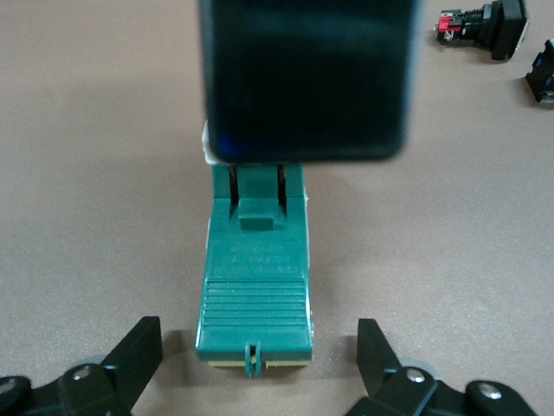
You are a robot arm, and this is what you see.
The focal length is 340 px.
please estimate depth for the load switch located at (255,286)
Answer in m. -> about 0.133 m
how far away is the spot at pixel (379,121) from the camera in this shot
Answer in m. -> about 0.076 m
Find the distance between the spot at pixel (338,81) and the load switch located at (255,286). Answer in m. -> about 0.086 m
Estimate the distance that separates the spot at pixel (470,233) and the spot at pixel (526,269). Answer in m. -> about 0.030 m
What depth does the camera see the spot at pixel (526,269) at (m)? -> about 0.167 m
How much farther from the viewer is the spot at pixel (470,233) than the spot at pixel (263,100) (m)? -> about 0.105 m
